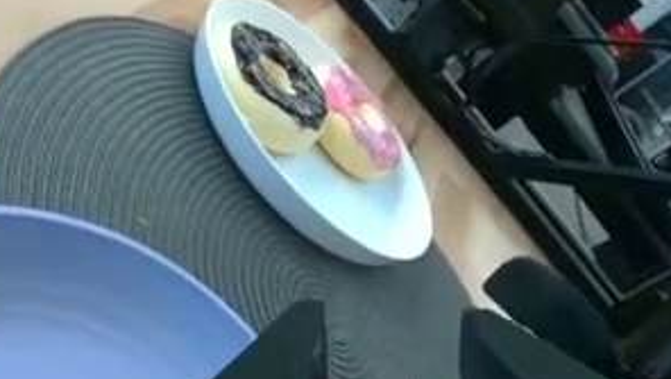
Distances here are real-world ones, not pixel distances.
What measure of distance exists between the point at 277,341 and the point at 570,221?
0.797m

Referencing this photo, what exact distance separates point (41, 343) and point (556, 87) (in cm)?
100.6

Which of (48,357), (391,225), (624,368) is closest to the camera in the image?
(48,357)

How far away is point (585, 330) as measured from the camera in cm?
31.0

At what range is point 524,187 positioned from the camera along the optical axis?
785mm

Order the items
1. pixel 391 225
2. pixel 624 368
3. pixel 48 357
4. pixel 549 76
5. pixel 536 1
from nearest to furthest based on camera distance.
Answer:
pixel 48 357, pixel 624 368, pixel 391 225, pixel 536 1, pixel 549 76

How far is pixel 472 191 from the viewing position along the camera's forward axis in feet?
2.340

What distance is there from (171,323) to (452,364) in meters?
0.215

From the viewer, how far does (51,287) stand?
215 millimetres

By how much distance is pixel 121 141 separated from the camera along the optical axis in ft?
0.976

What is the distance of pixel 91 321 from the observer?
225 millimetres

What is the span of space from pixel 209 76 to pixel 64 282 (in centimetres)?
17.5

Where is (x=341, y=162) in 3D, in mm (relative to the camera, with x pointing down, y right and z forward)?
(-16, 3, 431)

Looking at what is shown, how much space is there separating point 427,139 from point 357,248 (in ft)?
1.079

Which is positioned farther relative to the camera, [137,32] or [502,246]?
[502,246]

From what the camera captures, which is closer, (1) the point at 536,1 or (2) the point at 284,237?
(2) the point at 284,237

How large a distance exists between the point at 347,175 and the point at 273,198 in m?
0.085

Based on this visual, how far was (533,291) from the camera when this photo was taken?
315 millimetres

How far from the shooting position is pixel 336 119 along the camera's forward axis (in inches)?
17.21

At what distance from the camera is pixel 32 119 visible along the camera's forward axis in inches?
10.54

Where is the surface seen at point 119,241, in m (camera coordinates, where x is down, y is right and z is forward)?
(0.017, -0.069, 0.235)

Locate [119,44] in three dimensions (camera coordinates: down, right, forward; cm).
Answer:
(-6.6, -9.9, 33.7)

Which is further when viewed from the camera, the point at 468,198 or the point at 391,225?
the point at 468,198
